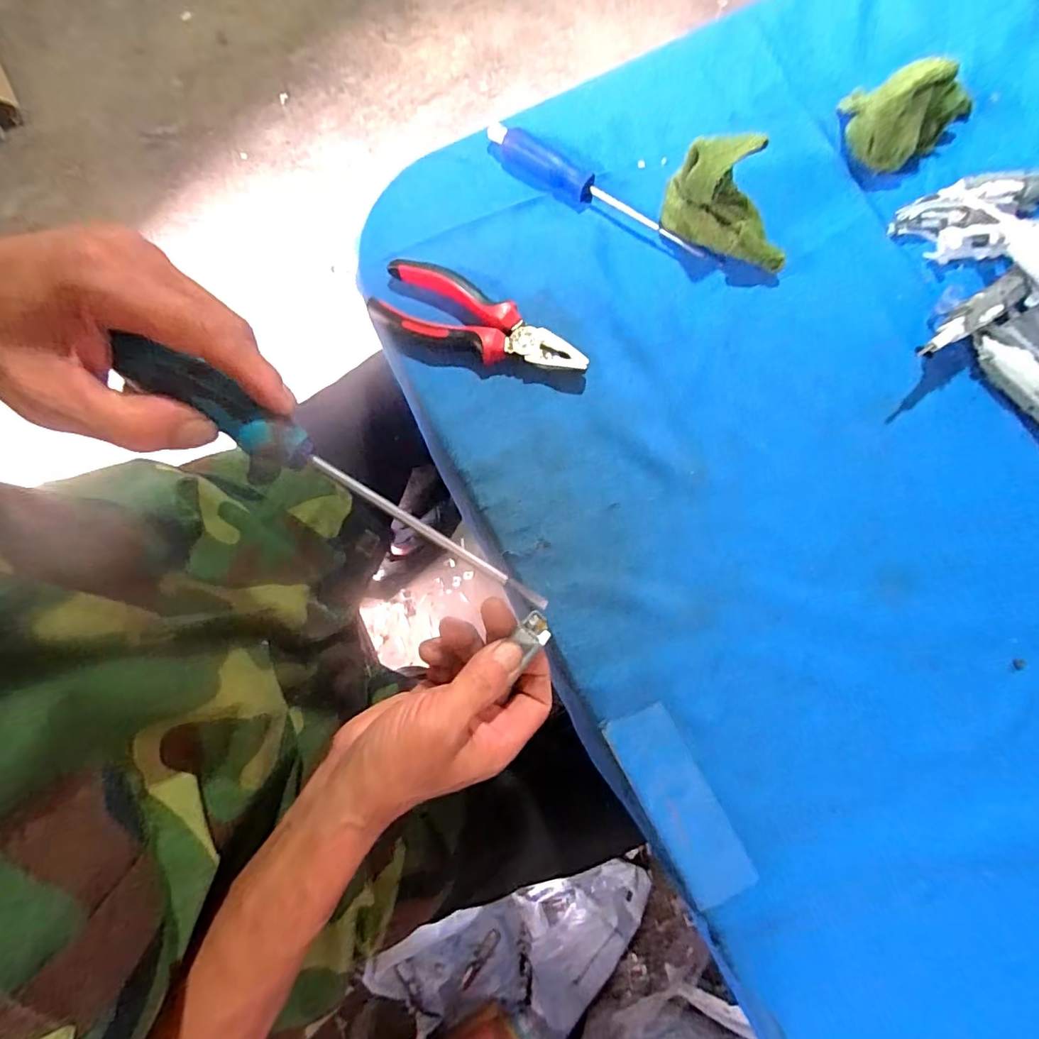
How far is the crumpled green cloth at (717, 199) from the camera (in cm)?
37.4
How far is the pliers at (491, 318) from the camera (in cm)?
37.4
